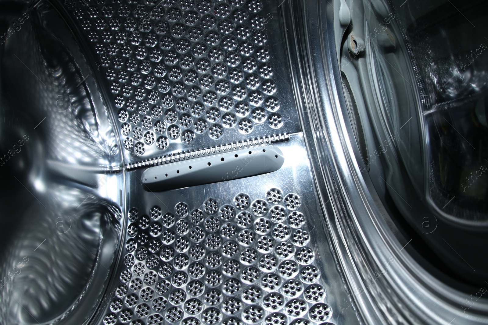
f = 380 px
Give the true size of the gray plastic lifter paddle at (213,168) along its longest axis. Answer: Estimated 8.3 in.
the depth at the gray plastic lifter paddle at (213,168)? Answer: Roughly 22.2 in.
